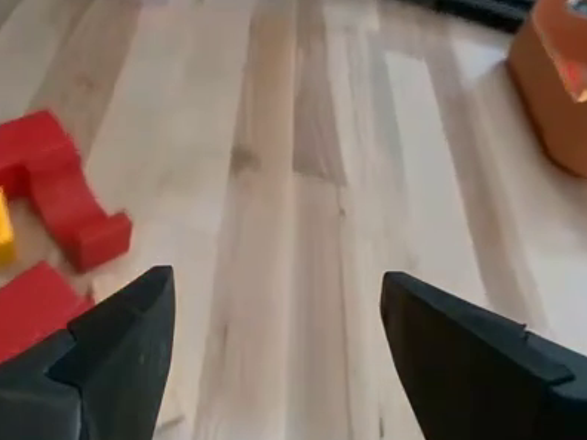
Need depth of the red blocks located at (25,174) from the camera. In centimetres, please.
23.7 centimetres

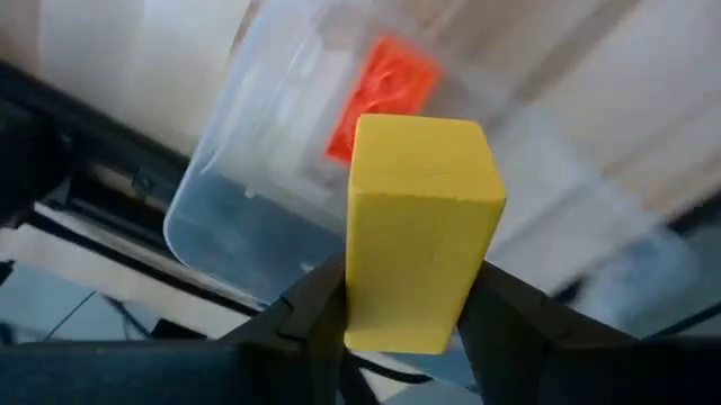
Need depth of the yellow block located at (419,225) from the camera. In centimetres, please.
7.2 centimetres

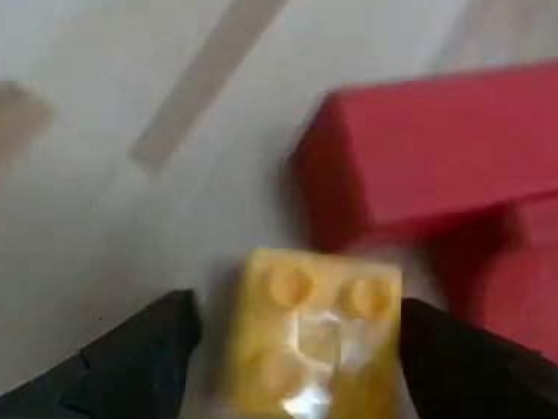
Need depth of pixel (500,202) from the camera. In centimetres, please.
10.0 centimetres

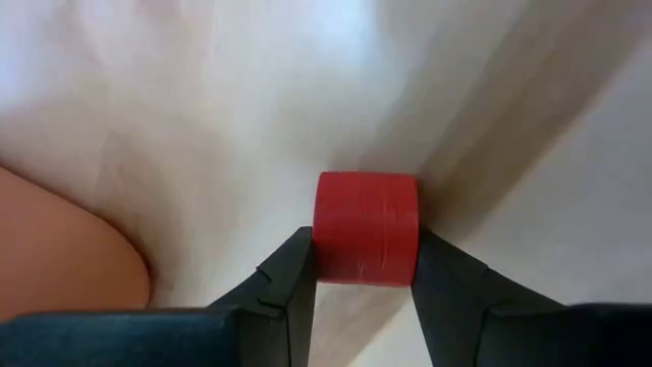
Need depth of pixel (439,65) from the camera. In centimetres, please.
8.3 centimetres

